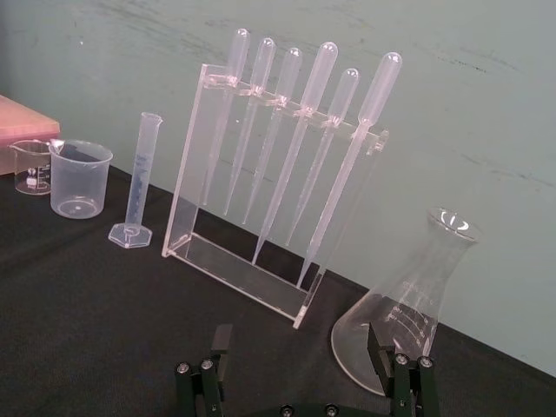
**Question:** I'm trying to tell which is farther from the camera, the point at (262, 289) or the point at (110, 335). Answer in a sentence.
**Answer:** My answer is the point at (262, 289).

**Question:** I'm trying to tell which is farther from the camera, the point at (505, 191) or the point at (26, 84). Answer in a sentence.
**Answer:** My answer is the point at (26, 84).

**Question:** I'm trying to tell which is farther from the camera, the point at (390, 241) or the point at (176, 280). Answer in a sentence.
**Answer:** My answer is the point at (390, 241).

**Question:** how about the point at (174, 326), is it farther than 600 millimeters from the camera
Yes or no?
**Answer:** no

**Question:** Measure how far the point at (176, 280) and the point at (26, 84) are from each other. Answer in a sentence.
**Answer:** That's roughly 835 millimeters.

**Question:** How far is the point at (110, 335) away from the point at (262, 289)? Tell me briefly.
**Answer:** Approximately 144 millimeters.

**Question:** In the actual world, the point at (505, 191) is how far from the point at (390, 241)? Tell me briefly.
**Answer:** Somewhere around 200 millimeters.

